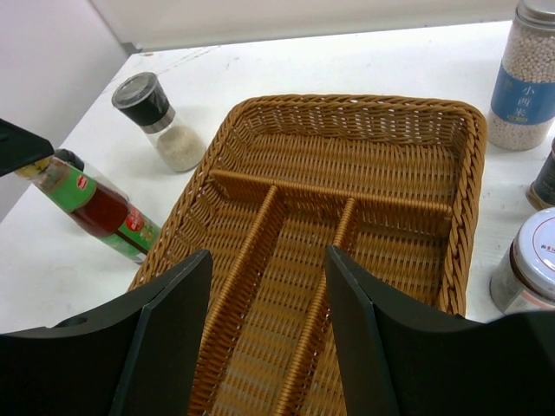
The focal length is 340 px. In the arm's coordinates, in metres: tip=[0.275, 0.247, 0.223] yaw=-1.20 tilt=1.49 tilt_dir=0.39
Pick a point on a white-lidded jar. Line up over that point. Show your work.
White-lidded jar: at (529, 269)
Where the gripper would land: (343, 353)
Offset right in the image: about 0.137 m
Offset up in the image: about 0.022 m
Image right, in the arm's axes = (cos(yaw), sin(yaw)) = (cos(-1.20), sin(-1.20)) = (0.362, -0.932)
Image up, in the arm's axes = (-sin(yaw), cos(yaw)) = (0.932, 0.362)
Move = offset right * image right + offset up * image up = 0.137 * (0.362, -0.932) + 0.022 * (0.932, 0.362) = (0.070, -0.120) m
New position = tip + move = (0.275, 0.247) + (0.070, -0.120) = (0.345, 0.127) m
Length of the move = sqrt(0.070^2 + (-0.120)^2) = 0.139 m
Already lined up (within 0.02 m)? 0.139 >= 0.02, so no
